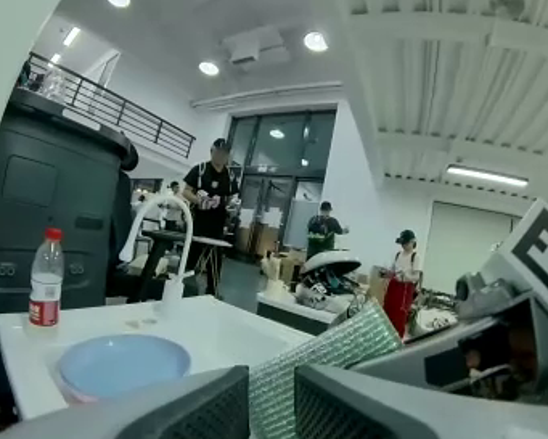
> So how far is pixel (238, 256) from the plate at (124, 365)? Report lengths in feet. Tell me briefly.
Around 20 feet.
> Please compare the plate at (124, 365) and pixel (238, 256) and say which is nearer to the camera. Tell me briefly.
Should be the plate at (124, 365).
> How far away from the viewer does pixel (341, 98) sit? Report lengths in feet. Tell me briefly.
Around 18 feet.
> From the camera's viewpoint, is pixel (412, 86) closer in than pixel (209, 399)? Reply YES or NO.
NO.
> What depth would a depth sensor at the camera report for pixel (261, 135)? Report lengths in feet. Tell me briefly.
I'd estimate 22 feet.
